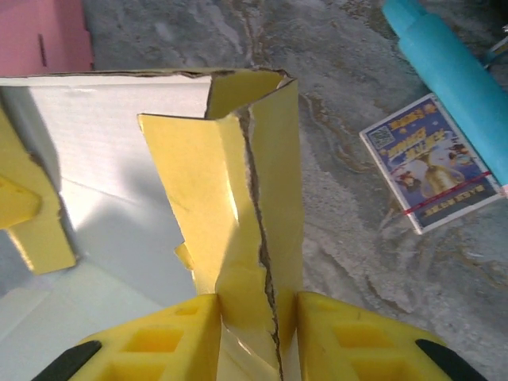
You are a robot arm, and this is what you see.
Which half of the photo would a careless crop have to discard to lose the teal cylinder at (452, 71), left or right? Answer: Right.
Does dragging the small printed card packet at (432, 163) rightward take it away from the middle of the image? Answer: Yes.
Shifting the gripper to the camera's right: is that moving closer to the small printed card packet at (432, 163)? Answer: Yes.
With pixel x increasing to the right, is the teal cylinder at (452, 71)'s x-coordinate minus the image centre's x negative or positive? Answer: Positive.
